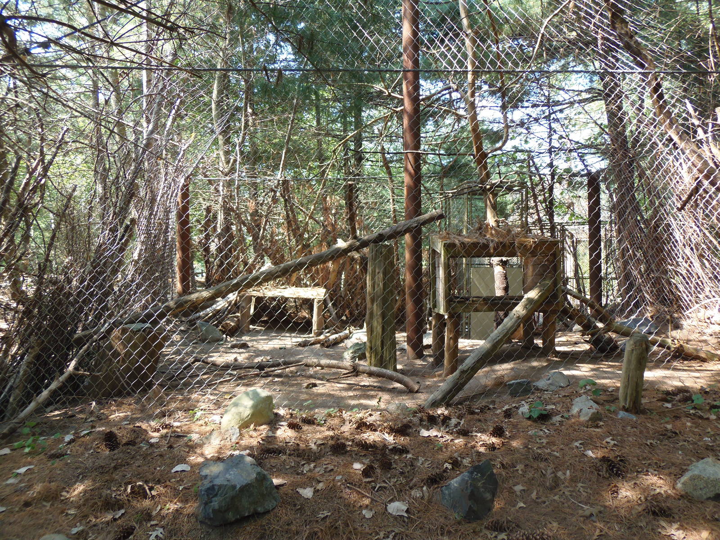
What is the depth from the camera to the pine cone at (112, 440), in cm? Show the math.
Edges: (111, 430), (111, 451)
True size across the line of sight ≈ 9.5 cm
Size in pixels = 451 − 430 = 21 px
Focal length ≈ 500 px
Distance = focal length × true size / size in pixels = 500 × 9.5 / 21 = 226.2 cm
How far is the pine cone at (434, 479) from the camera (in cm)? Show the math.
Edges: (424, 482), (447, 475)
True size across the line of sight ≈ 9.5 cm
Size in pixels = √((447 − 424)² + (482 − 475)²) = 24 px
Distance = focal length × true size / size in pixels = 500 × 9.5 / 24 = 197.9 cm
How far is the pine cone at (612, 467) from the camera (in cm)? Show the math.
Edges: (599, 466), (627, 466)
True size across the line of sight ≈ 12.0 cm
Size in pixels = 627 − 599 = 28 px
Distance = focal length × true size / size in pixels = 500 × 12.0 / 28 = 214.3 cm
